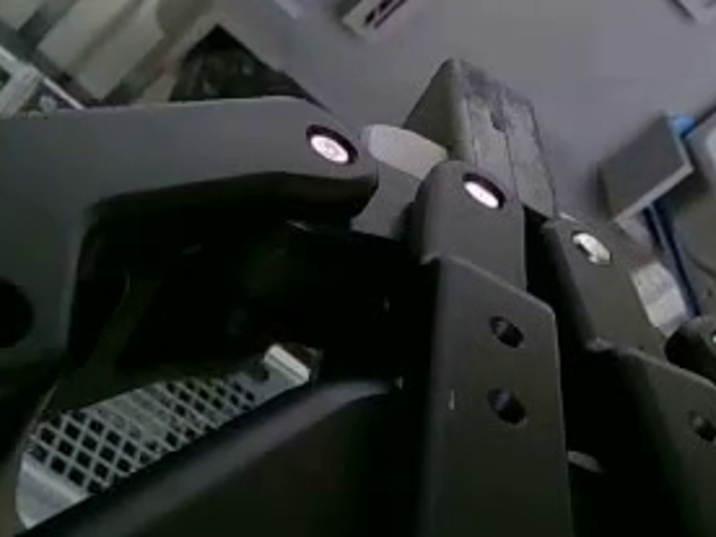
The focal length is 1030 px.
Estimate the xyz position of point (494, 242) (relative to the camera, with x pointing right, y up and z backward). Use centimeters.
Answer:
(1.5, 0.3, -11.2)

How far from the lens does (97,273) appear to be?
0.294ft

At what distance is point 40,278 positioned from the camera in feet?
0.246

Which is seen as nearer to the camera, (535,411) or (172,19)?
(535,411)

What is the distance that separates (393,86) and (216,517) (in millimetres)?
314

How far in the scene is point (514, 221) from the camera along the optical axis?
11.7 centimetres

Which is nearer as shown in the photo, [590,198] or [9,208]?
[9,208]

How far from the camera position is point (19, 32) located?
0.381 metres

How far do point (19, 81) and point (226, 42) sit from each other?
8.4 cm

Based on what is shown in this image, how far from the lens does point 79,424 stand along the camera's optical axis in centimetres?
30.6

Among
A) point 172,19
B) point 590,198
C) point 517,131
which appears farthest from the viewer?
point 590,198

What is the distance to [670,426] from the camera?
90 millimetres

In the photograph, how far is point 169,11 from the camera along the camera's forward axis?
1.205ft

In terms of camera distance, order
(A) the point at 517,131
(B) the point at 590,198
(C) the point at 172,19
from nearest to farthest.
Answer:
(A) the point at 517,131
(C) the point at 172,19
(B) the point at 590,198

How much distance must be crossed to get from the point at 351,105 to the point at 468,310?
294mm

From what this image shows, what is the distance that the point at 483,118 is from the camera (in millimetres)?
147

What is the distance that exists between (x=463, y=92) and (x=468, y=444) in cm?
8.4

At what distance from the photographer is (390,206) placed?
116mm

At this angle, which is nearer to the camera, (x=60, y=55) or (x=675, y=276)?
(x=675, y=276)

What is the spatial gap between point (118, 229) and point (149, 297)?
0.015 meters

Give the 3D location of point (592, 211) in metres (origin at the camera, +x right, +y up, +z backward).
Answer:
(0.093, 0.023, -0.401)

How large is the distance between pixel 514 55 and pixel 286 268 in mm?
276

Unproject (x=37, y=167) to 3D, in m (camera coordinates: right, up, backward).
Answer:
(-0.026, 0.008, -0.086)
